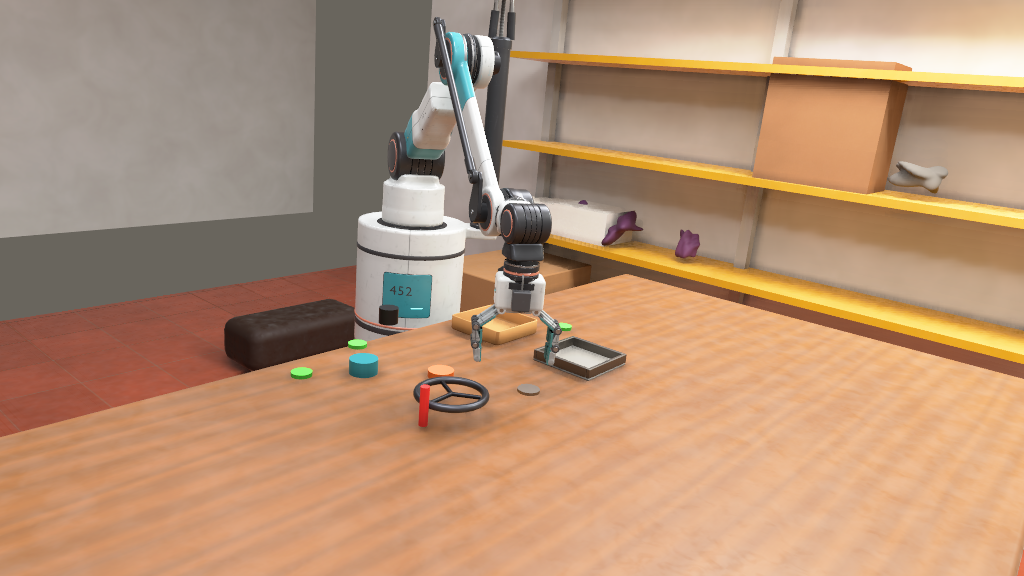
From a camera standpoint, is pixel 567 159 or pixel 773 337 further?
pixel 567 159

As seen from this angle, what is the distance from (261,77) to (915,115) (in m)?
5.34

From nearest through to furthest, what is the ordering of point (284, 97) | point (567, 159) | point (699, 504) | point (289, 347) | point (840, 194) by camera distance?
point (699, 504), point (840, 194), point (289, 347), point (567, 159), point (284, 97)

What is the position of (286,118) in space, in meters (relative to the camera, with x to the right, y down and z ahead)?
(-2.130, -1.601, 6.750)

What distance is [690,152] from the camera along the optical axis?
12.771ft

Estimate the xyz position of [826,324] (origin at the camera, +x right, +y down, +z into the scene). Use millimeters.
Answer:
(1570, 182, 3568)

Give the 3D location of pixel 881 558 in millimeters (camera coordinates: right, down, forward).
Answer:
(497, 364, 960)

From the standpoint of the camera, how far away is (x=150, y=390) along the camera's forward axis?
3.06 m

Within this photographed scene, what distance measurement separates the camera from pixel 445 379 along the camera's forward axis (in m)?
1.30

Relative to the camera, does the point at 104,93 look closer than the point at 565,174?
No

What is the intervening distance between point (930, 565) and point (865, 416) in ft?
1.63

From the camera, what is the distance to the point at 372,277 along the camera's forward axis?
1856mm

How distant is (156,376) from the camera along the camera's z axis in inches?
126.05

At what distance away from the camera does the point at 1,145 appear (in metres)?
5.08

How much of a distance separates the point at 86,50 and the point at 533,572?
5.90 meters

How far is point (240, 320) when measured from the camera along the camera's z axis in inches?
132.52

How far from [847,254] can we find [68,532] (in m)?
3.40

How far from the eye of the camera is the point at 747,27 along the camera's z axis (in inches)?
141.58

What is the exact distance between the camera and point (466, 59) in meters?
1.44

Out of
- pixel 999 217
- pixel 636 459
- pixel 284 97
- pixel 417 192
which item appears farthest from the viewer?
pixel 284 97

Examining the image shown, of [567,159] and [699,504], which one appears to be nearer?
[699,504]

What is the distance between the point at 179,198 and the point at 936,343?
5.70m

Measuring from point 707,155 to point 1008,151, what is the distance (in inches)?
52.68
